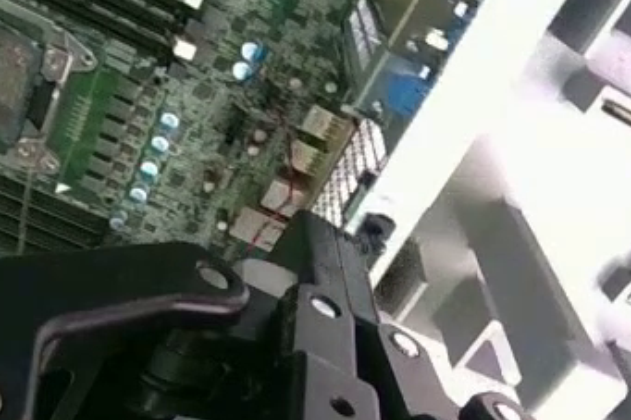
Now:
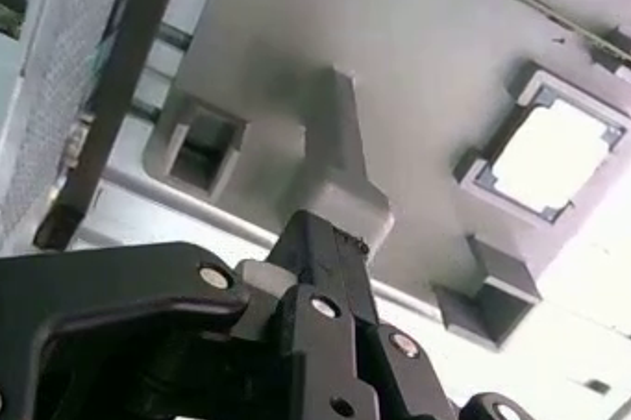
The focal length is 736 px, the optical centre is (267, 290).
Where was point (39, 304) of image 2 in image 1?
on the gripper
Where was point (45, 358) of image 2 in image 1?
on the gripper
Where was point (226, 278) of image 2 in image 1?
on the gripper
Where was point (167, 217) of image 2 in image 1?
hidden
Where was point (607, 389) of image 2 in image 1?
out of view
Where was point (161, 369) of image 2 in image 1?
on the gripper
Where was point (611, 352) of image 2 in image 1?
out of view
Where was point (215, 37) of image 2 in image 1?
hidden
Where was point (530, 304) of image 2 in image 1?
out of view
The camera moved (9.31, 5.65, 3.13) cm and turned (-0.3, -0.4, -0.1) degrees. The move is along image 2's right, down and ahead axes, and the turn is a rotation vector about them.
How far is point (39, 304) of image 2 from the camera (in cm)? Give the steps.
In image 1: it moves with the camera, so can't triangulate
Depth by eye ~ 9.0 cm
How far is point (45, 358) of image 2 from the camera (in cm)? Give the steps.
In image 1: it moves with the camera, so can't triangulate
Depth by eye ~ 8.8 cm
